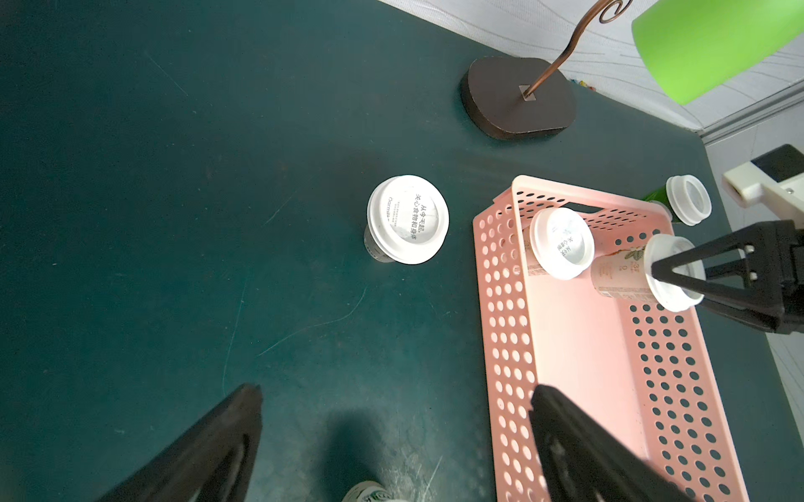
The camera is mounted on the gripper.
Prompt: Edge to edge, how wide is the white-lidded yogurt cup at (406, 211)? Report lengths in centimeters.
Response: approx. 7.0 centimeters

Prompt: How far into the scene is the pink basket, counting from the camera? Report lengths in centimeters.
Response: approx. 37.6 centimeters

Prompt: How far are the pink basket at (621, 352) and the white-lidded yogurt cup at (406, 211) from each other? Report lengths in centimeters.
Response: approx. 36.0 centimeters

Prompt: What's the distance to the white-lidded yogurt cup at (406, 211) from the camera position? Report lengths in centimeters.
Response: approx. 24.4 centimeters

